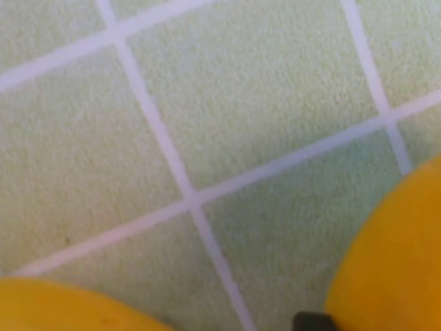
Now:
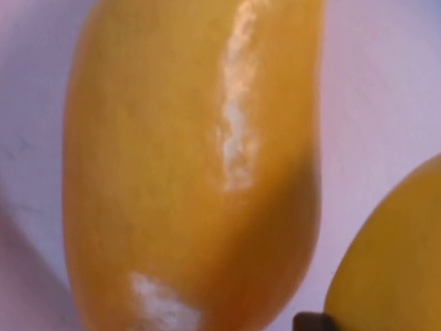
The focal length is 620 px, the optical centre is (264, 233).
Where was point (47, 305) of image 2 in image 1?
out of view
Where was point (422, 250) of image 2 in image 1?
moved
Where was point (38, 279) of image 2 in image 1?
out of view
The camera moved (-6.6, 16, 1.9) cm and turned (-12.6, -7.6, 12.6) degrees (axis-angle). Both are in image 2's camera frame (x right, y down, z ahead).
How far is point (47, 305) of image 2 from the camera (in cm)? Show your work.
Match in image 1: out of view, so can't triangulate
Depth by eye ~ 21.5 cm
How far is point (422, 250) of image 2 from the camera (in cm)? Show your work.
Match in image 1: it moved, so can't triangulate
Depth by eye ~ 9.2 cm
